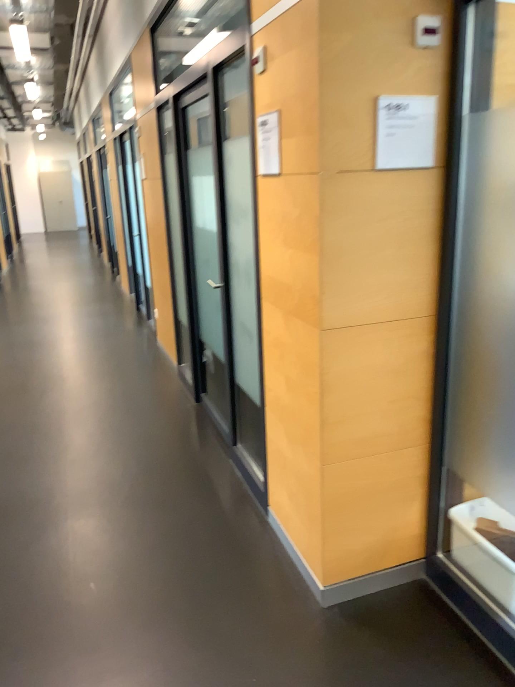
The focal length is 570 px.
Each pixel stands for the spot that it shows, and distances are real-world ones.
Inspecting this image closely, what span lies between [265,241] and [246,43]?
813mm

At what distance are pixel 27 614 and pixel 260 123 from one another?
2.07 meters

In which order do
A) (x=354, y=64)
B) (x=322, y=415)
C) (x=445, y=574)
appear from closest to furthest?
(x=354, y=64), (x=322, y=415), (x=445, y=574)

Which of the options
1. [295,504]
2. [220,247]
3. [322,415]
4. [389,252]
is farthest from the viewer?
[220,247]

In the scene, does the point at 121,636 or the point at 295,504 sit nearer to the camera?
the point at 121,636

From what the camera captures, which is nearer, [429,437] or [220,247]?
[429,437]

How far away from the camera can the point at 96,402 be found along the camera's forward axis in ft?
13.5

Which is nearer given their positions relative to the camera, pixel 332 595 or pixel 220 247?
pixel 332 595

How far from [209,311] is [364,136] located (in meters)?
2.12

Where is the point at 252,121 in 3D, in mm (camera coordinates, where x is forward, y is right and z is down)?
(2270, -17, -857)

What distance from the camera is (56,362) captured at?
4.94 meters

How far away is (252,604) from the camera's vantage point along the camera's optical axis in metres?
2.16

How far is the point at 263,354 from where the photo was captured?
2.54 metres

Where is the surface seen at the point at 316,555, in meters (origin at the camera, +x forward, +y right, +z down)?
(2.21, 0.23, 0.85)

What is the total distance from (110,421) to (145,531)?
1311mm

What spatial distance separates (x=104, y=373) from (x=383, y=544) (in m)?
3.09

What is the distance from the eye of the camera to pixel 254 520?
2666mm

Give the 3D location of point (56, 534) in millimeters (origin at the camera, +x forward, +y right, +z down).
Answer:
(2617, -919, 909)

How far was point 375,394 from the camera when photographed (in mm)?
1990

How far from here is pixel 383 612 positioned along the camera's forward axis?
2104 mm

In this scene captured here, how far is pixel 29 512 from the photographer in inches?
110

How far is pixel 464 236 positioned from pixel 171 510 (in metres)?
1.84

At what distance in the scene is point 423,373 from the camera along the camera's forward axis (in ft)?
6.66
